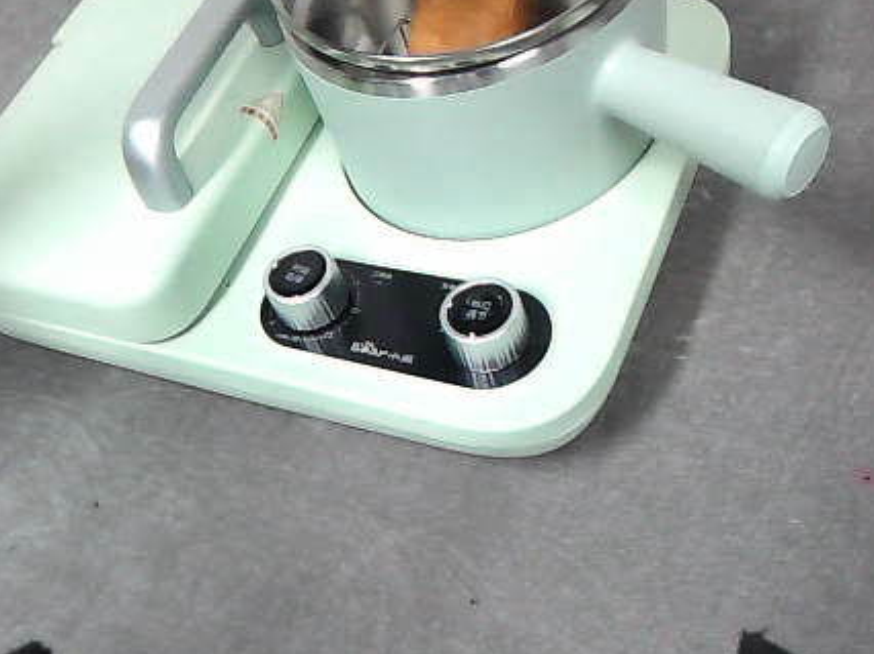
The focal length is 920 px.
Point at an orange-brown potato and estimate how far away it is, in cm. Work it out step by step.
Location: (474, 1)
Endpoints: (417, 6), (536, 6)
Size in pixels = 536 - 417 = 119 px
Real size ≈ 4.8 cm
Distance from the camera = focal length × real size / size in pixels = 920 × 4.8 / 119 = 37.1 cm
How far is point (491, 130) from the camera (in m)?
0.356
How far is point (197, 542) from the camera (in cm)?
43.5
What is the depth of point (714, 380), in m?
0.406
